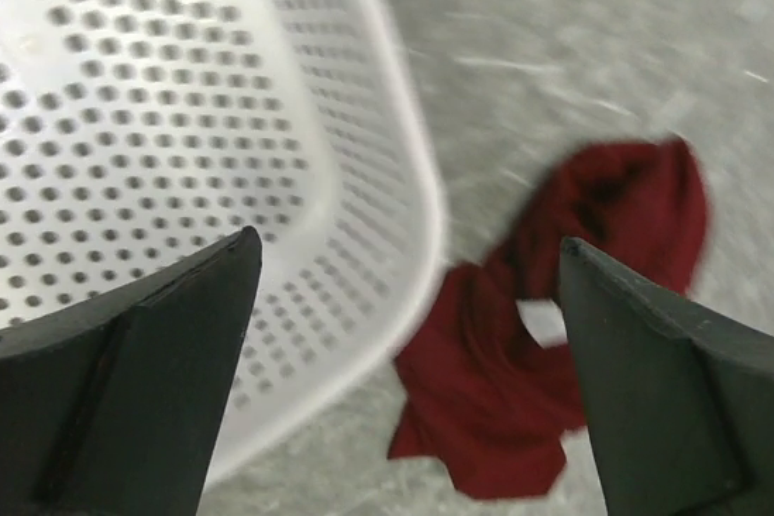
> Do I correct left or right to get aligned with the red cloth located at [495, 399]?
Right, I think.
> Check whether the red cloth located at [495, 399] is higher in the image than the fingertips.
No.
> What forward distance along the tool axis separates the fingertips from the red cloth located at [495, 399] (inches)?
1.9 inches ahead.
